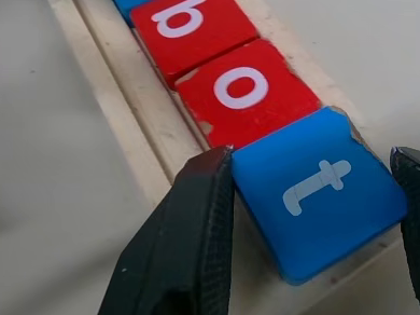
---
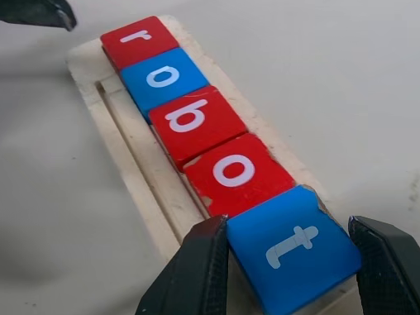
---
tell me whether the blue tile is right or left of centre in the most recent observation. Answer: right
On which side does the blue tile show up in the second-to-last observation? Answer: right
